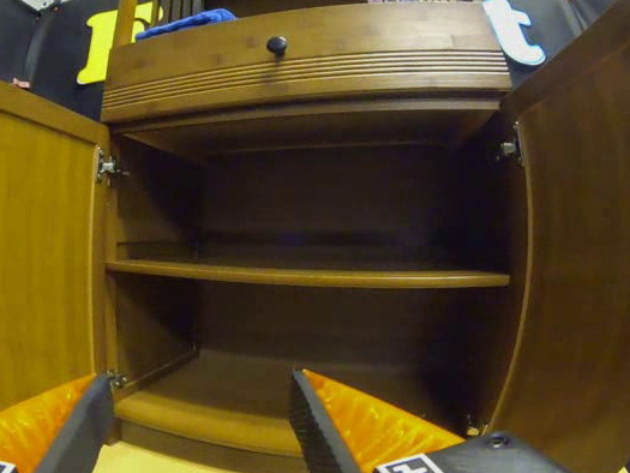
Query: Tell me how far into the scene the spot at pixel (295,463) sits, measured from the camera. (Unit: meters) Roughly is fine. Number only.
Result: 0.53
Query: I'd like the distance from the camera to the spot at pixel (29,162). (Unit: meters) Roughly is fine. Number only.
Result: 0.32
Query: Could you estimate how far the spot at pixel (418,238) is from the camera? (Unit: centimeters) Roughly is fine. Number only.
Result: 77
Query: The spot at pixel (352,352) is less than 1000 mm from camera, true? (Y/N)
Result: Y.
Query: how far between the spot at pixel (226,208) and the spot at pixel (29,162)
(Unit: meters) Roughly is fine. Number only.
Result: 0.49
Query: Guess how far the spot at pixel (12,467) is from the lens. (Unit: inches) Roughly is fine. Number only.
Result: 2
